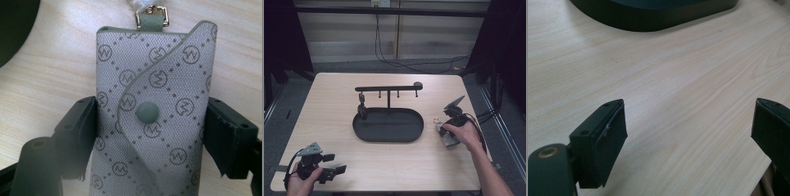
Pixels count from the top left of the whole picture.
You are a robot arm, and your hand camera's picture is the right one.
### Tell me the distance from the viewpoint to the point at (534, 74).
About 14.7 centimetres.

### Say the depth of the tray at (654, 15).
About 18.7 centimetres.

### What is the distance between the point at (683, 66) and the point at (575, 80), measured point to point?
About 10.5 centimetres.

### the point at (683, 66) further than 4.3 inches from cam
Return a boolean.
True

